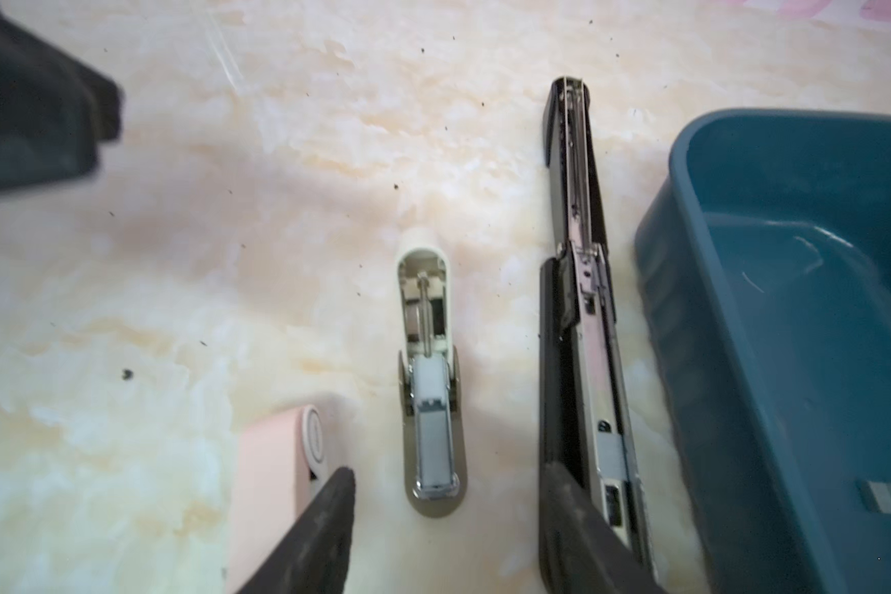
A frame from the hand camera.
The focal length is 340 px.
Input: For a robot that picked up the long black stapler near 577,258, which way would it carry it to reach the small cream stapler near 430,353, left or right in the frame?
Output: left
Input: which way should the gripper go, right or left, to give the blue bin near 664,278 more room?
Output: left
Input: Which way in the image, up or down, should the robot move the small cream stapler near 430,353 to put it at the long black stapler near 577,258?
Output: up
